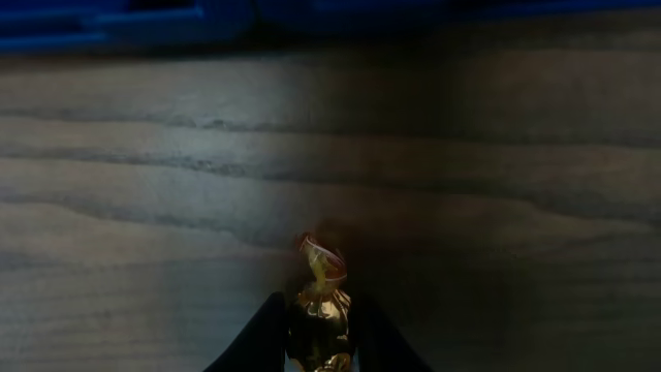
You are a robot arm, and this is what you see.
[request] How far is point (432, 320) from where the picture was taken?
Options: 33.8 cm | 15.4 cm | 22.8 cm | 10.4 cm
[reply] 10.4 cm
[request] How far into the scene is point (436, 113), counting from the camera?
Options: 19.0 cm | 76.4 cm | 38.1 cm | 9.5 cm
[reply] 9.5 cm
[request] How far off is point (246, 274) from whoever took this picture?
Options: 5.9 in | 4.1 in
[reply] 4.1 in
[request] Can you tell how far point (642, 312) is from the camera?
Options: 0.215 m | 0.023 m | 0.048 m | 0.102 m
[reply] 0.102 m
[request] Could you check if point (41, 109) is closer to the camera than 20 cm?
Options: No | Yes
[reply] Yes
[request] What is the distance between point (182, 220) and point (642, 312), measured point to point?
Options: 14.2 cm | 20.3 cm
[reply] 14.2 cm
